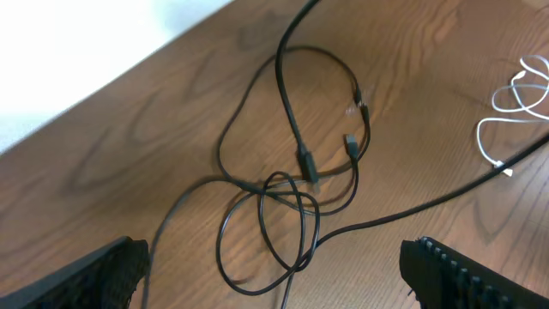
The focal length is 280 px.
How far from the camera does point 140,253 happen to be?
0.092 meters

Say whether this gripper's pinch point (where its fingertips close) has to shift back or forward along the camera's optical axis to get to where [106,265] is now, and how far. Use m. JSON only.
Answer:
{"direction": "back", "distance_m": 0.022}

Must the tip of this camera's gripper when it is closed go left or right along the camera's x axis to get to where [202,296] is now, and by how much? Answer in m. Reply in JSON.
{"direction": "left", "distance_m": 0.084}

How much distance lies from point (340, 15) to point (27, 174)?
1.857 feet

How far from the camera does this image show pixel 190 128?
15.87 inches

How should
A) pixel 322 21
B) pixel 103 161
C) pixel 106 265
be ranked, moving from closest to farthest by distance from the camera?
pixel 106 265 → pixel 103 161 → pixel 322 21

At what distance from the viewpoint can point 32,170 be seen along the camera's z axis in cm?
35.4

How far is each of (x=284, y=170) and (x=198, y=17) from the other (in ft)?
1.043

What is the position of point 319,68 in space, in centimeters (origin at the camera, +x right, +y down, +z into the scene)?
(7.4, -14.9, 47.8)

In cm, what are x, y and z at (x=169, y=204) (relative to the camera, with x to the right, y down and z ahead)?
(-13.7, 6.3, 35.5)

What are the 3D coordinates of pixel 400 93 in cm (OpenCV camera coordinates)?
(21.0, -10.4, 47.3)

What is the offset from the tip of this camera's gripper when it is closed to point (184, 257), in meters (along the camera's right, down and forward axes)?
(-0.109, 0.088, 0.235)

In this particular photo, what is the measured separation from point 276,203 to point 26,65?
340mm

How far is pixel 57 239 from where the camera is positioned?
1.064ft

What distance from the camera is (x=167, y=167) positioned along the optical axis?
0.375 metres

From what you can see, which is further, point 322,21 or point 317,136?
point 322,21

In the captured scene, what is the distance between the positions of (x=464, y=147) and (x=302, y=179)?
0.896 ft

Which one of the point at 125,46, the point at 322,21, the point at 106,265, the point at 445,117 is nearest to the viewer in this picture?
the point at 106,265

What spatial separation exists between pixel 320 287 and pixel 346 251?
0.186ft

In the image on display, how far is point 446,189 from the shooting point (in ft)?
1.333

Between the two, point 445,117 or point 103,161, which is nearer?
point 103,161

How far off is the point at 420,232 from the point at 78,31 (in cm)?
51.2

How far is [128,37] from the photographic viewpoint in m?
0.402

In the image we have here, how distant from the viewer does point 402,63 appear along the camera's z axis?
50.3 centimetres

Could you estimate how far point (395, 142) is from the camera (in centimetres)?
43.1

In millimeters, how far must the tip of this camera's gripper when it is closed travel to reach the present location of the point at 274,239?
266

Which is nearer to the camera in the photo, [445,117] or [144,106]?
[144,106]
